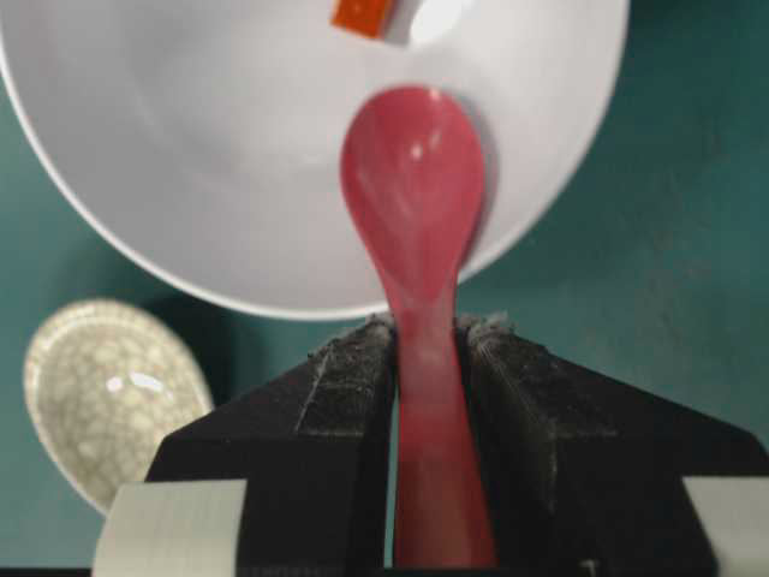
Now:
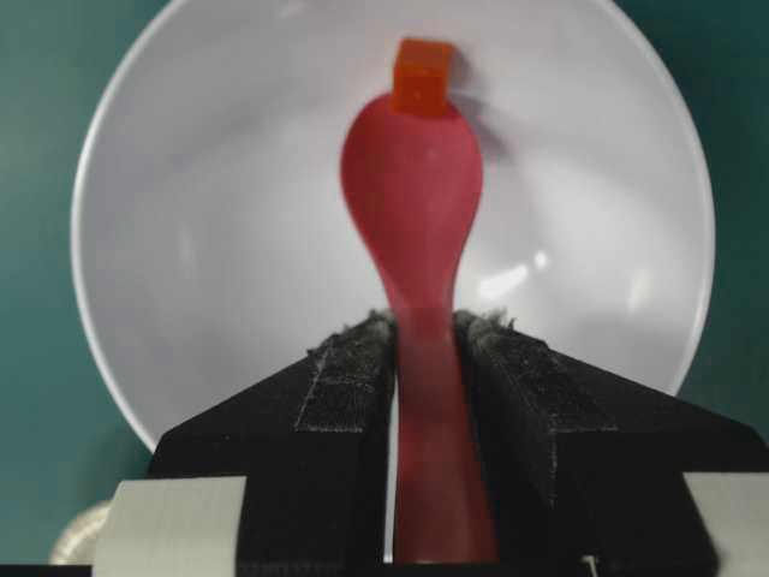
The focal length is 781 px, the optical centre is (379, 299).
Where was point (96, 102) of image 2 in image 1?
out of view
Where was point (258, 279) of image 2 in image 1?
[198, 71]
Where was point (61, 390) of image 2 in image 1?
[25, 209]
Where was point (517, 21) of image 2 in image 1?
out of view
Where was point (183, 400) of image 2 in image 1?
[121, 180]
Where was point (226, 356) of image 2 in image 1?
[167, 144]
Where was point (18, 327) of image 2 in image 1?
out of view
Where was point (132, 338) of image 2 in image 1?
[63, 115]
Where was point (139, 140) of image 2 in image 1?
out of view
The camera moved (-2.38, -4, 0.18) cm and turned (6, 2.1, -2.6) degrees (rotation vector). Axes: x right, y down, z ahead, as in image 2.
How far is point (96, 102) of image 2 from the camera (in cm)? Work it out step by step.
Match in image 1: out of view, so can't triangulate
Estimated depth: about 25.4 cm
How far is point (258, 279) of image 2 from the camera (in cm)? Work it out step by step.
Match in image 1: (198, 71)
Lens distortion: small
With the camera's turn undone = (198, 71) rotated by (-6, -2.1, 2.6) degrees = (181, 147)
Disparity in y = 147 - 279 = -132 px
Pixels from centre = 147 - 299 = -152 px
Depth = (focal length * move down - pixels from centre * move ahead) / disparity = (781 * (-4) - (-152) * 0.18) / (-132) = (-3124 - (-27.36)) / (-132) = -3096.64 / (-132) = 23.5 cm
